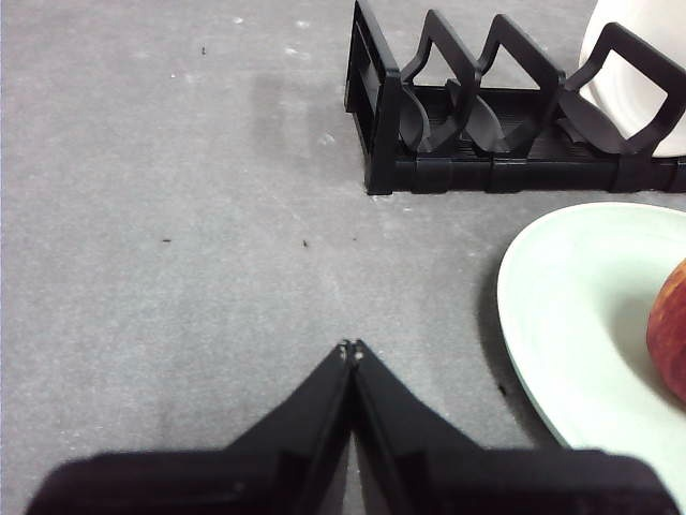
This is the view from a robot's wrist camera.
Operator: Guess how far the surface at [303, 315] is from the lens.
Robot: Approximately 24 cm
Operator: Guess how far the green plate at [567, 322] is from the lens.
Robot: Approximately 24 cm
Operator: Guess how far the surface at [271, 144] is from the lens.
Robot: Approximately 34 cm
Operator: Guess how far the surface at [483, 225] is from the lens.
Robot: Approximately 30 cm
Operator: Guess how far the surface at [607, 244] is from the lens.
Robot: Approximately 28 cm
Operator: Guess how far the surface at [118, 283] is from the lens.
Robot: Approximately 24 cm
